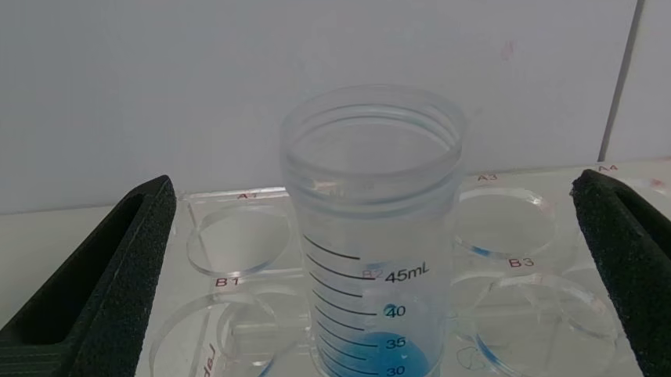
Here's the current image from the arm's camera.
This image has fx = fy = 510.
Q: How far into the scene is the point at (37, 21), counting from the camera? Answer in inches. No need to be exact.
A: 10 inches
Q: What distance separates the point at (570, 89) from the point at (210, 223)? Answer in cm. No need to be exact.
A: 21 centimeters
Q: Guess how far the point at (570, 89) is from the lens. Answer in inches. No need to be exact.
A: 10 inches
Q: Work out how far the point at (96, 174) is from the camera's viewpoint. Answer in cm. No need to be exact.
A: 31 centimeters
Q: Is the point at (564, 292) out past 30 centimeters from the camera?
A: no
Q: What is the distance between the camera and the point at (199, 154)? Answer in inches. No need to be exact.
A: 12 inches
